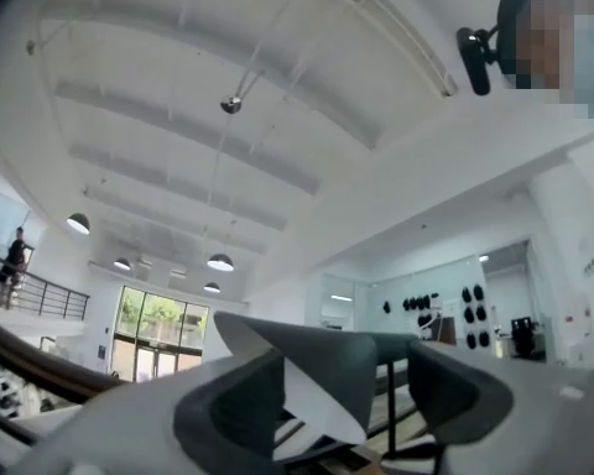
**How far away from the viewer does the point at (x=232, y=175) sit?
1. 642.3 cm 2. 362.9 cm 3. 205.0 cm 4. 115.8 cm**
2

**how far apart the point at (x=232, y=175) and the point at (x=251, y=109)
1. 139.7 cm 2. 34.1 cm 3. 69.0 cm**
1

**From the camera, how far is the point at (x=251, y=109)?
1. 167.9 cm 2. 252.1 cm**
2

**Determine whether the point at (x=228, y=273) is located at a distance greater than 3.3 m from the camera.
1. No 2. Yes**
2

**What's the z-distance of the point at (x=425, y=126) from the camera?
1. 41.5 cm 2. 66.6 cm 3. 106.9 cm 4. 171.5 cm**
4

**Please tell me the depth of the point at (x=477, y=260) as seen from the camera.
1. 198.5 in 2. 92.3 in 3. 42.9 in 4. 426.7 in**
2

